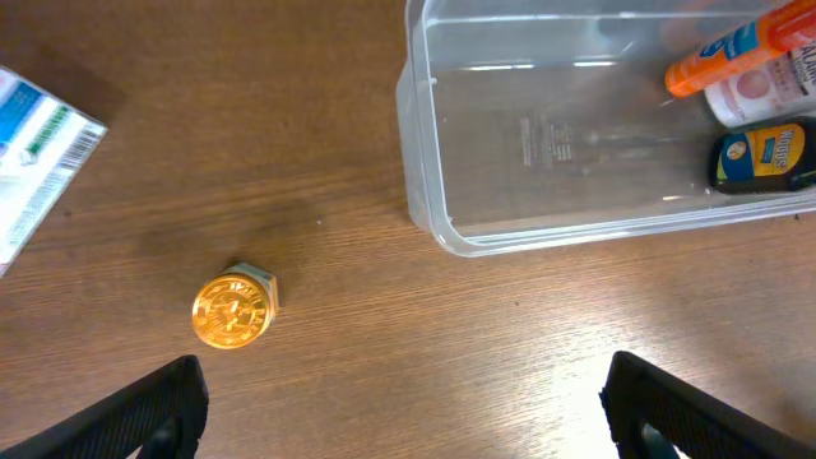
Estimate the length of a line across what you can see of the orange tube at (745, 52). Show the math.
Physical size ~ 2.6 cm
Endpoints: (734, 31), (752, 66)
Apparent size = sqrt((752 - 734)**2 + (66 - 31)**2) = 39 px
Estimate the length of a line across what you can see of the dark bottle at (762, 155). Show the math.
Physical size ~ 4.6 cm
Endpoints: (762, 129), (764, 192)
Apparent size = sqrt((764 - 762)**2 + (192 - 129)**2) = 63 px
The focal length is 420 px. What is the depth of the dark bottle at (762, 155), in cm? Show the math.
Depth = focal length * physical size / apparent size = 420 * 4.6 / 63 = 30.7 cm
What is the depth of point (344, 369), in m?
0.279
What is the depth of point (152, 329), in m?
0.256
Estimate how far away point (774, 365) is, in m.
0.352
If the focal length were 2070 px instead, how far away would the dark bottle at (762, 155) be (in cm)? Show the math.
Depth = focal length * physical size / apparent size = 2070 * 4.6 / 63 = 151.1 cm
